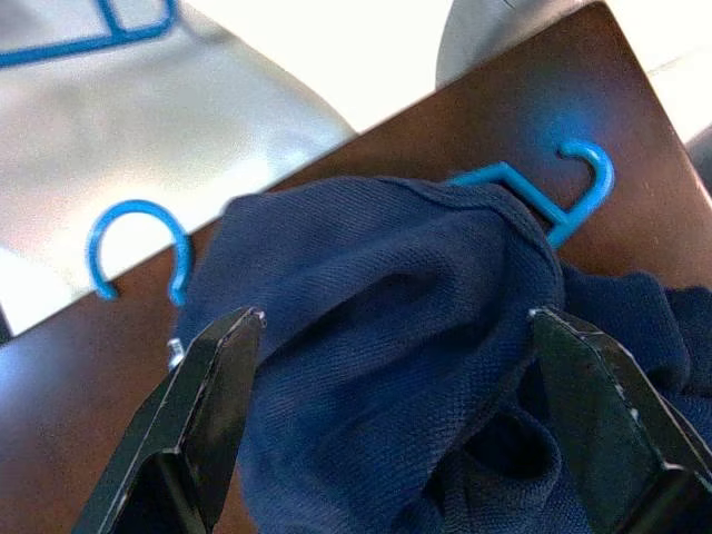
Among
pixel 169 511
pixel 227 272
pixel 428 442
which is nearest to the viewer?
pixel 169 511

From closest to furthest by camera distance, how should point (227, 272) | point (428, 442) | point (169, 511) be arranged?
1. point (169, 511)
2. point (428, 442)
3. point (227, 272)

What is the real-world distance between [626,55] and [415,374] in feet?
0.464

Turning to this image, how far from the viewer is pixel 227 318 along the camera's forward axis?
0.099 meters

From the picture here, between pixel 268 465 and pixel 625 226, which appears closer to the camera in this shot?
pixel 268 465

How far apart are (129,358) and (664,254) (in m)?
0.223

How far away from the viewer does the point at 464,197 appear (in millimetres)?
142

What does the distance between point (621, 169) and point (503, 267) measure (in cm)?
7.4

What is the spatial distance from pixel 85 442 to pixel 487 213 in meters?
0.207

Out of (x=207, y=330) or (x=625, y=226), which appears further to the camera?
(x=625, y=226)

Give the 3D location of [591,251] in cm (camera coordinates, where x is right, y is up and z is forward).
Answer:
(8.5, 0.5, 16.6)

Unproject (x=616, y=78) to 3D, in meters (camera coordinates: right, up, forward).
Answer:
(0.095, 0.069, 0.165)

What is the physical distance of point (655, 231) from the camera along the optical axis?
0.164 metres

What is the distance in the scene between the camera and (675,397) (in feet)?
0.410

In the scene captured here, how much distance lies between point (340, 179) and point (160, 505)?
0.352 ft

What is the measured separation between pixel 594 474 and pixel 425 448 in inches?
1.42

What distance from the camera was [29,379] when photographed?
211 mm

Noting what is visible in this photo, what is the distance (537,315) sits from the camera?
0.338ft

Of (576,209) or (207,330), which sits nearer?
(207,330)

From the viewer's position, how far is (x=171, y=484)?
6.7cm

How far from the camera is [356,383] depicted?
0.122m

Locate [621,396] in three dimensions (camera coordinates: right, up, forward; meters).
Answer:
(0.043, -0.022, 0.074)

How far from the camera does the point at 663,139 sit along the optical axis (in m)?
0.164
